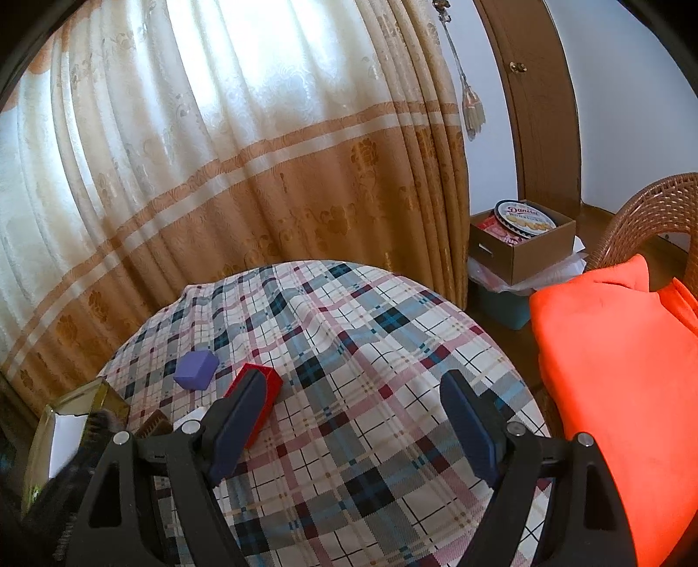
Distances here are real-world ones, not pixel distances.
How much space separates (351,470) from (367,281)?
0.18 metres

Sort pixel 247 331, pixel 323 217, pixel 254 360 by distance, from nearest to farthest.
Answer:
pixel 254 360 < pixel 247 331 < pixel 323 217

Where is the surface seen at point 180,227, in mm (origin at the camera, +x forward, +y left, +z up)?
(454, 351, 150)

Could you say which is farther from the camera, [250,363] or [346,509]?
[250,363]

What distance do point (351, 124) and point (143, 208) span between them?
1.724 ft

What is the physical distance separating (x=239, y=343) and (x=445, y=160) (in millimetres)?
648

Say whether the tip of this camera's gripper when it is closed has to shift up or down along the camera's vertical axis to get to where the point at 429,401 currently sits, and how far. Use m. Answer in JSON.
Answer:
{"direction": "down", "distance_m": 0.024}

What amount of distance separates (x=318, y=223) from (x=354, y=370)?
53.3 cm

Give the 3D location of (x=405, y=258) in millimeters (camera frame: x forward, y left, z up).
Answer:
(760, -156, 123)

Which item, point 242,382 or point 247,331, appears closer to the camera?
point 242,382

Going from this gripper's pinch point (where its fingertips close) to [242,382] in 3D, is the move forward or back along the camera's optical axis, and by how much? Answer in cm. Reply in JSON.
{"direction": "back", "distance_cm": 3.1}

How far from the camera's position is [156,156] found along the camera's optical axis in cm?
36.9

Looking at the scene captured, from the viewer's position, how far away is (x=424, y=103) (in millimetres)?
526

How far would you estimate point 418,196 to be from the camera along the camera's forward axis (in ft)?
2.08

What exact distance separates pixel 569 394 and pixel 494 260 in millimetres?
630

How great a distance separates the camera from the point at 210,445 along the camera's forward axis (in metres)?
0.06

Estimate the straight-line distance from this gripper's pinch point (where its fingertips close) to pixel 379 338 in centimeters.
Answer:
7.7

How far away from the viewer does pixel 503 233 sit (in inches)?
29.11

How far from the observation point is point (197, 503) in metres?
0.04

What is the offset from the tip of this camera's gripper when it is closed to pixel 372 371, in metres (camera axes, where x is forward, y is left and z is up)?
(0.053, -0.013, -0.013)

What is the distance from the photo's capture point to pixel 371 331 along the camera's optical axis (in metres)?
0.21

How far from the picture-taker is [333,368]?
0.653ft

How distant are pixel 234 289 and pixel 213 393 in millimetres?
172

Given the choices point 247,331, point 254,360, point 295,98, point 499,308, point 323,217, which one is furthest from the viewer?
point 499,308

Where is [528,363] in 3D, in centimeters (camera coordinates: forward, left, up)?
(74.1, -59.0, -21.1)

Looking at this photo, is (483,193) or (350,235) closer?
(350,235)

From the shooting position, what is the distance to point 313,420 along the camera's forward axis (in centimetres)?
16.8
